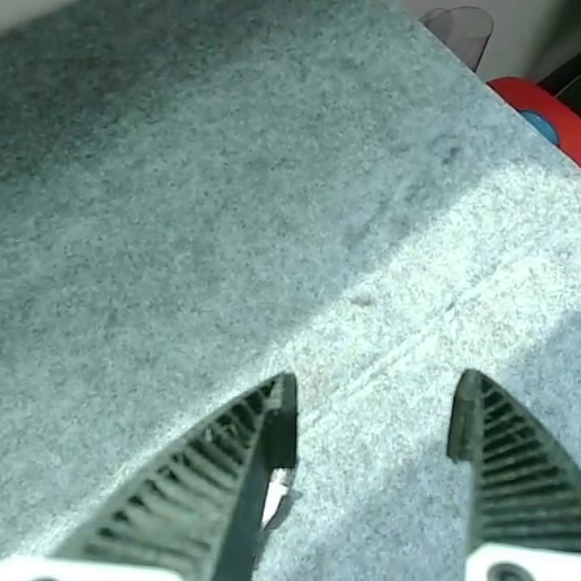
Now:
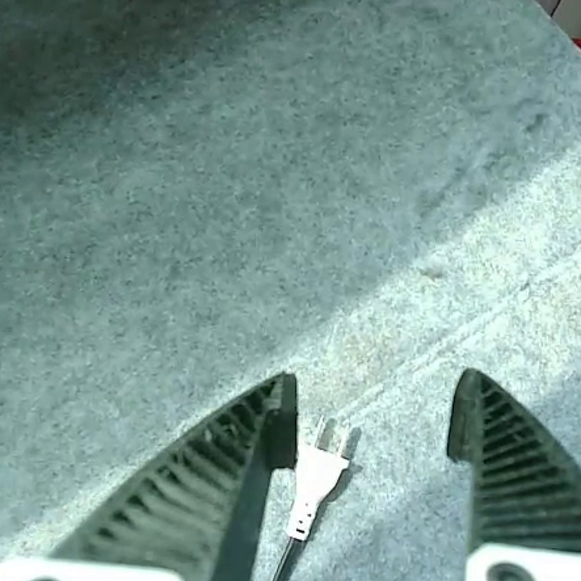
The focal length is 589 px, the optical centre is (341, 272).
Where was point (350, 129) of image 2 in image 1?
[278, 173]
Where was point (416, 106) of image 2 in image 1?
[339, 148]
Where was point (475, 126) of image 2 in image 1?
[395, 162]
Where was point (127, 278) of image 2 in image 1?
[67, 329]
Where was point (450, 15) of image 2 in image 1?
[366, 63]
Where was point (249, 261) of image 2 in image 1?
[185, 303]
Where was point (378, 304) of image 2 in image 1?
[311, 335]
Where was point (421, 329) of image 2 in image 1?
[354, 355]
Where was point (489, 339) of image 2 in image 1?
[419, 359]
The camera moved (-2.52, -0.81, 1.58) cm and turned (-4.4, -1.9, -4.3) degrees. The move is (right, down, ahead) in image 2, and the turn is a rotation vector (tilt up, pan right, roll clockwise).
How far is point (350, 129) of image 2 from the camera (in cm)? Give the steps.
Match in image 1: (278, 173)
Lens distortion: small
Without the rotation = (278, 173) rotated by (4.4, 1.9, 4.3) degrees = (306, 122)
Shift in x = 306 − 350 = -44 px
Pixels from centre = 306 − 341 = -35 px
Depth = (focal length × move right − pixels from centre × move ahead) / shift = (589 × (-2.52) − (-35) × 1.58) / (-44) = (-1484.28 − (-55.3)) / (-44) = -1428.98 / (-44) = 32.5 cm
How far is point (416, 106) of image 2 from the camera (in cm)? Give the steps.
Match in image 1: (339, 148)
Lens distortion: small
Without the rotation = (339, 148) rotated by (4.4, 1.9, 4.3) degrees = (370, 101)
Shift in x = 370 − 416 = -46 px
Pixels from centre = 370 − 341 = 29 px
Depth = (focal length × move right − pixels from centre × move ahead) / shift = (589 × (-2.52) − 29 × 1.58) / (-46) = (-1484.28 − 45.82) / (-46) = -1530.1 / (-46) = 33.3 cm
